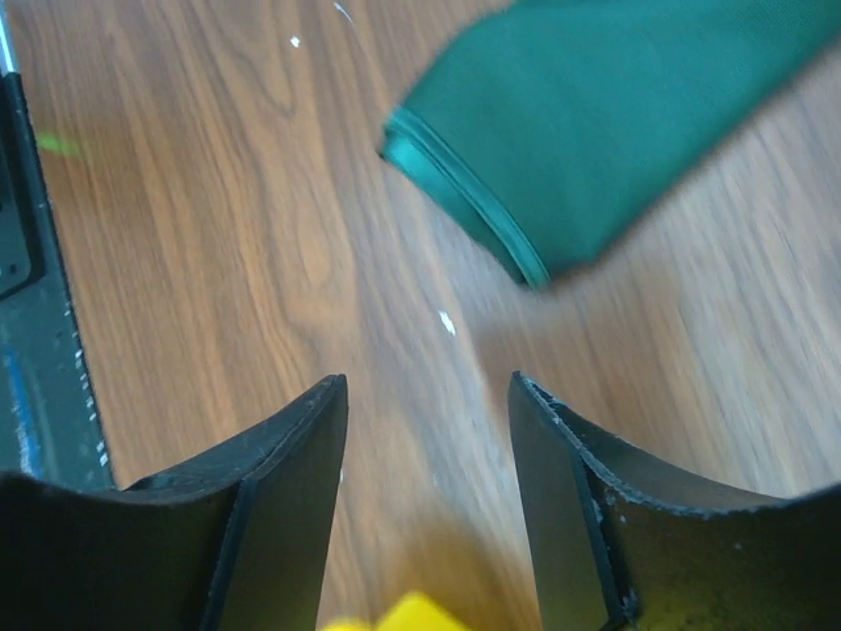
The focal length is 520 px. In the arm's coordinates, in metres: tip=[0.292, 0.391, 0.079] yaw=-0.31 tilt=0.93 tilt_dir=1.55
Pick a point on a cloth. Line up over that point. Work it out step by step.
Cloth: at (561, 112)
Going straight down, the gripper lands at: (486, 368)
Error right in the picture ≈ 0.035 m
Error up in the picture ≈ 0.087 m
Picture right, in the arm's axes = (cos(yaw), sin(yaw)) = (cos(-0.31), sin(-0.31)) = (0.952, -0.305)
Picture up, in the arm's axes = (-sin(yaw), cos(yaw)) = (0.305, 0.952)
Move = error right × picture right + error up × picture up = 0.035 × (0.952, -0.305) + 0.087 × (0.305, 0.952) = (0.060, 0.072) m
New position = tip + move = (0.292, 0.391) + (0.060, 0.072) = (0.352, 0.463) m
Distance to move = √(0.060² + 0.072²) = 0.094 m
Already lined up (within 0.02 m)? 0.094 ≥ 0.02, so no
